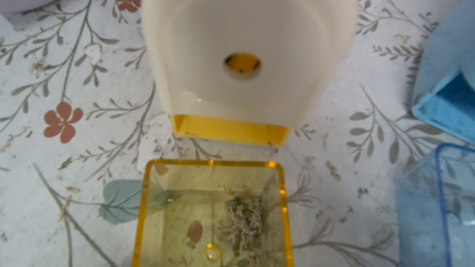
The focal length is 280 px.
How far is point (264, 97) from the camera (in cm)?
6.9
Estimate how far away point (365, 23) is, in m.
0.157
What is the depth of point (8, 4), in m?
0.136
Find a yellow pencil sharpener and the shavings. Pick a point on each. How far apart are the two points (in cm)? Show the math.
Yellow pencil sharpener: pixel (248, 19), depth ~ 5.3 cm
Shavings: pixel (241, 224), depth ~ 10.9 cm
Gap in the image plane ~ 5.3 cm
Depth gap = 10.9 - 5.3 = 5.6 cm
Total distance = sqrt(gap in the image plane**2 + depth gap**2) = sqrt(5.3**2 + 5.6**2) = 7.7 cm
